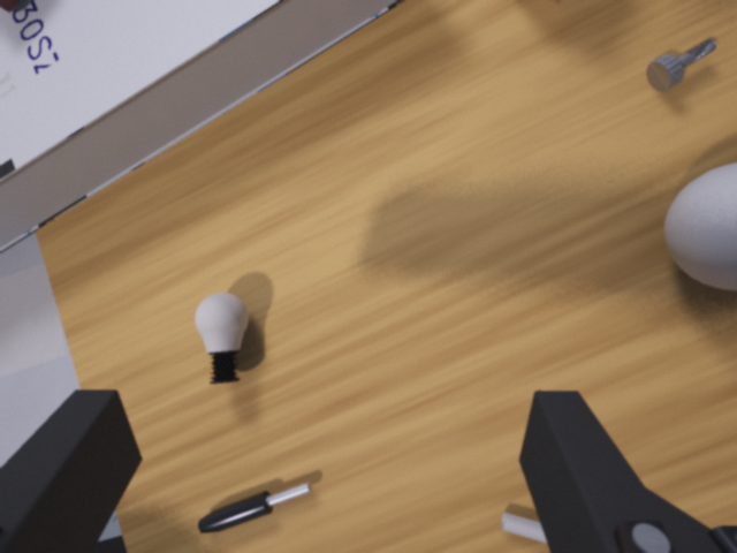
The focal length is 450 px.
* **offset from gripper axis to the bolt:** right 115 mm, up 67 mm
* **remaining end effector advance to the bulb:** 65 mm
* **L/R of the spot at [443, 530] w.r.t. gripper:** right
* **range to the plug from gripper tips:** 92 mm
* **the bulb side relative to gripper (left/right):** left
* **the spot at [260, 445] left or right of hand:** left
